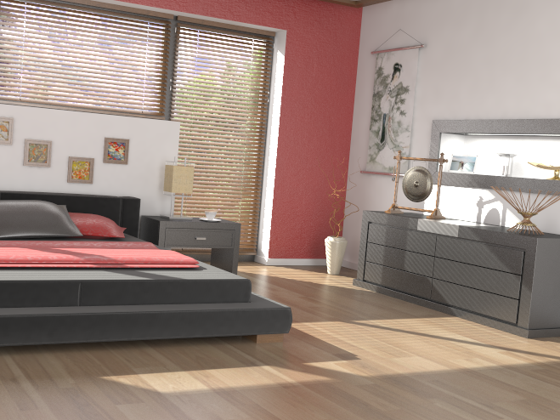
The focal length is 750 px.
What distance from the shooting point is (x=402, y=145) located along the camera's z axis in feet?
21.4

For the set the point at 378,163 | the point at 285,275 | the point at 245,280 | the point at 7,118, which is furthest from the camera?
the point at 378,163

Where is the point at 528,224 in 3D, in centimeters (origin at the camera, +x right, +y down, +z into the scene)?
(159, 10, 493)

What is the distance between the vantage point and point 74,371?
3.09 metres

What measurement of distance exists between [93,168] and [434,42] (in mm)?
2942

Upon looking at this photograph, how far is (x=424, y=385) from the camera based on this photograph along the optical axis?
134 inches

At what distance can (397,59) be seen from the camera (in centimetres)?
661

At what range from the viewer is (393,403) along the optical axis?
10.1ft

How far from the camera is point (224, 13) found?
6367 millimetres

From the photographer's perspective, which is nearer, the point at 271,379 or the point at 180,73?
the point at 271,379

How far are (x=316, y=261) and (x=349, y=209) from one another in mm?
580

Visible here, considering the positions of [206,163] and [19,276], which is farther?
[206,163]

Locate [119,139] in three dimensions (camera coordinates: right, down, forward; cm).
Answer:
(-127, -56, 588)

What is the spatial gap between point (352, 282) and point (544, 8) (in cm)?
249

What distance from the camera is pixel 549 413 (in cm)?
316

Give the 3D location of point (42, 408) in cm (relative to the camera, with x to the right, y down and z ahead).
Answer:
(-84, 70, 262)

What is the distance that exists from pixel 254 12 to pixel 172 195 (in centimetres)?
180

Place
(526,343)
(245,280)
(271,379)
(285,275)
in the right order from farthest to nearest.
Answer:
(285,275) > (526,343) > (245,280) > (271,379)

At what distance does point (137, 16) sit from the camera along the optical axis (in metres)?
6.17

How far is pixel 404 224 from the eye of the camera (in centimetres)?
563

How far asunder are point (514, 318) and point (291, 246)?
2.60 meters

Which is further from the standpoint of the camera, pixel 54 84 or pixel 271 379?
pixel 54 84

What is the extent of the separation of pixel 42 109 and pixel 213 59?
165 cm
